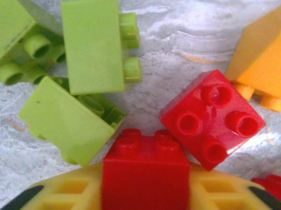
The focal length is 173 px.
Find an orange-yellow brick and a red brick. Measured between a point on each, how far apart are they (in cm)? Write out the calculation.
Orange-yellow brick: pixel (259, 61), depth ≈ 6.3 cm
Red brick: pixel (145, 175), depth ≈ 6.2 cm
Difference across the image ≈ 6.0 cm
Depth difference = 6.3 − 6.2 = 0.1 cm
Straight-line distance = √(difference across the image² + depth difference²) = √(6.0² + 0.1²) = 6.0 cm
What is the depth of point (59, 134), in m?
0.062
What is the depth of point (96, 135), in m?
0.061
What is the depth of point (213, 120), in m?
0.070
